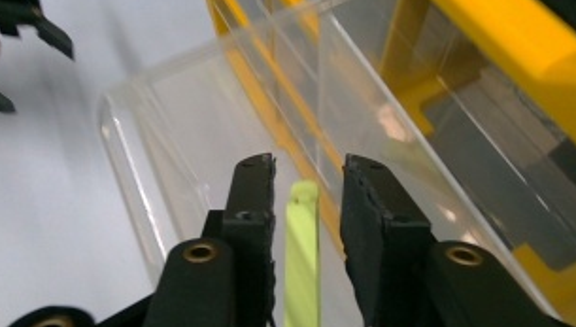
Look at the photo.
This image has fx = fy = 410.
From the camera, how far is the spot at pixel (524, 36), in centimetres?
10.5 centimetres
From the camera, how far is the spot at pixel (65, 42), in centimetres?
37.0 centimetres
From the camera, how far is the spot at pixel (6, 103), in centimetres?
33.4 centimetres
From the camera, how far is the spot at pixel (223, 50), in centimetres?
12.4 centimetres
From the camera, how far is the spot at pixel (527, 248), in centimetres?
17.3 centimetres
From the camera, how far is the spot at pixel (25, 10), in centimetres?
36.3 centimetres
